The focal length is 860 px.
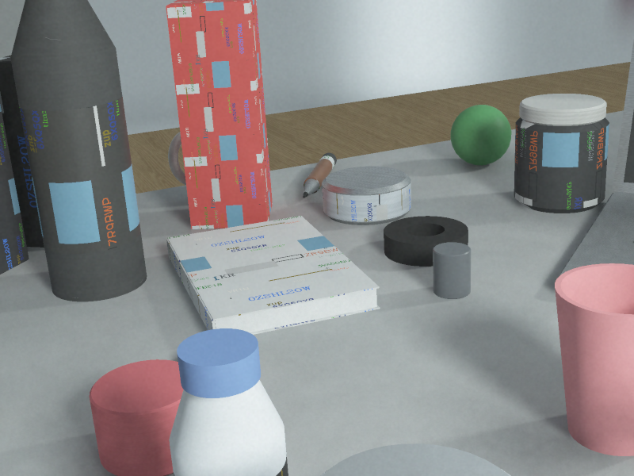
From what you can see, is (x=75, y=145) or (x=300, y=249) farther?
(x=300, y=249)

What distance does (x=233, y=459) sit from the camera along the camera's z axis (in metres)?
0.310

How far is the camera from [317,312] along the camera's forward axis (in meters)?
0.612

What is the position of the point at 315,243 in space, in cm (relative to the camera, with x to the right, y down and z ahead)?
(-0.2, 0.5, 71.0)

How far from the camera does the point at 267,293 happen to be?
621mm

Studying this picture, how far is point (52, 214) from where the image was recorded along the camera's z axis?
0.648m

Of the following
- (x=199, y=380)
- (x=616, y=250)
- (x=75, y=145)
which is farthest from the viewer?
(x=616, y=250)

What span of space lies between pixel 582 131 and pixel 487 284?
0.200 m

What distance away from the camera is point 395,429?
0.477 meters

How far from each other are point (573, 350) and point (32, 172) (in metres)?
0.419

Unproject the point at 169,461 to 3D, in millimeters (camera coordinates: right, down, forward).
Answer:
(-77, 116, 446)

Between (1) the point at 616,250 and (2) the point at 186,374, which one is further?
(1) the point at 616,250

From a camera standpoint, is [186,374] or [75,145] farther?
[75,145]

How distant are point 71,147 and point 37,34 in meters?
0.082

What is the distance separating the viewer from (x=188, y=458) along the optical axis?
314mm

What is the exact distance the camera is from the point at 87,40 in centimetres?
61.5

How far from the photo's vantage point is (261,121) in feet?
2.638

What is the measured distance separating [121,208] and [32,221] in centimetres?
16.5

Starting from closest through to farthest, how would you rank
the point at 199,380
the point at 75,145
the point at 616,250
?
the point at 199,380 → the point at 75,145 → the point at 616,250

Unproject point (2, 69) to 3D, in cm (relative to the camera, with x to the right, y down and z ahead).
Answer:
(-26.9, -14.4, 73.7)

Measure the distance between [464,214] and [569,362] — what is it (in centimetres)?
38.0

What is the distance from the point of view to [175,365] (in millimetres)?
478
